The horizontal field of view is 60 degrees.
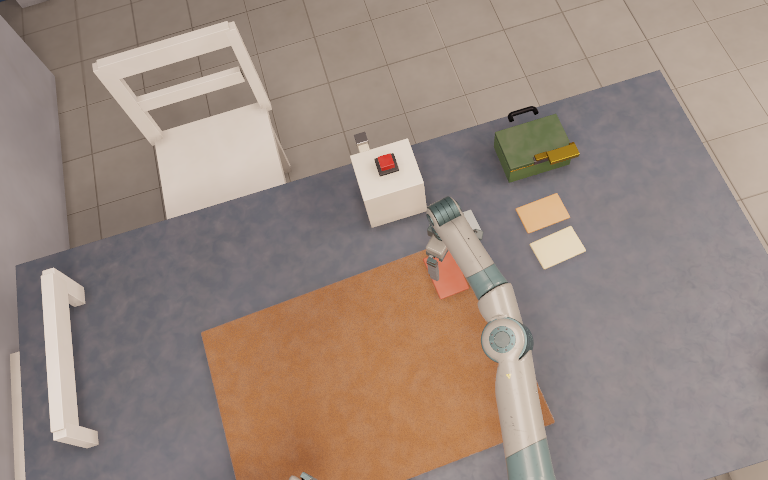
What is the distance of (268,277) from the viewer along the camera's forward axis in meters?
2.057

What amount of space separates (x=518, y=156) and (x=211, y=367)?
1104mm

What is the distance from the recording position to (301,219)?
83.69 inches

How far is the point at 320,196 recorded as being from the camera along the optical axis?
215.2 cm

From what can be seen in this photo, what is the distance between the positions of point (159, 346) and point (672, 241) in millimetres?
1548

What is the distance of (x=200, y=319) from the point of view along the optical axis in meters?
2.025

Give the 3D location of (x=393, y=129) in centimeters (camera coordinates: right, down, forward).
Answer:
(4.4, -51.5, 312.7)

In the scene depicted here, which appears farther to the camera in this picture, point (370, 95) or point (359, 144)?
point (370, 95)

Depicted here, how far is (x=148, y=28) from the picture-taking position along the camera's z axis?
3553mm

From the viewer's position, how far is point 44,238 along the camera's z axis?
2848 mm

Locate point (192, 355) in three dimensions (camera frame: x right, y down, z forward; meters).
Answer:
(-0.566, 0.341, 1.981)

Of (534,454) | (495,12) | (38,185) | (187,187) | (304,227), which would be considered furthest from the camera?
(495,12)

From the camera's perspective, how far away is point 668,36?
3.170m

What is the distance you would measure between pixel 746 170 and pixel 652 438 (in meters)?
1.605

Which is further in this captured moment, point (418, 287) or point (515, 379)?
point (418, 287)

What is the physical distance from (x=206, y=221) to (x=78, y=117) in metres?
1.633

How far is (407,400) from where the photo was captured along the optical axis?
6.060 feet

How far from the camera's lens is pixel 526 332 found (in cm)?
144.6

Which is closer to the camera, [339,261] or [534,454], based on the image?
[534,454]

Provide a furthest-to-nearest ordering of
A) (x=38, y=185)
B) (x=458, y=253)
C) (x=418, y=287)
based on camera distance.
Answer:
(x=38, y=185)
(x=418, y=287)
(x=458, y=253)

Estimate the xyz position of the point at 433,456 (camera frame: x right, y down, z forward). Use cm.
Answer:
(13.1, 57.5, 178.0)

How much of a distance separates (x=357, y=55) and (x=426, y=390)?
6.569 ft

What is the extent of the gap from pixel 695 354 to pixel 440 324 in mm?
696
